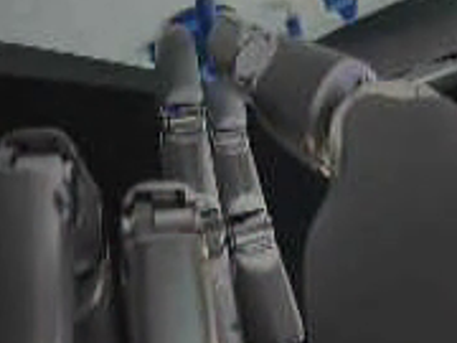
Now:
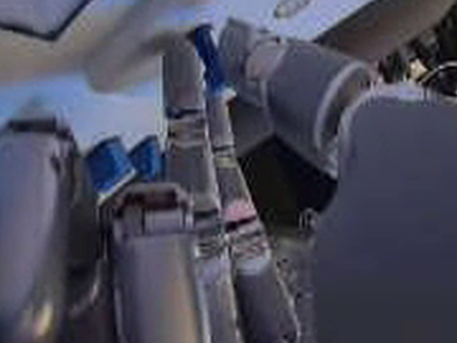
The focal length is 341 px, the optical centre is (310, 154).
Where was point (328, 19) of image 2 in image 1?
out of view
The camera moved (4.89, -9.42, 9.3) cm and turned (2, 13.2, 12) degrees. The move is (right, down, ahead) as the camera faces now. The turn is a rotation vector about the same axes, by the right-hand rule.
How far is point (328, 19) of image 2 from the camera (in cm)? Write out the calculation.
In image 1: out of view, so can't triangulate
Estimated depth ~ 23.1 cm
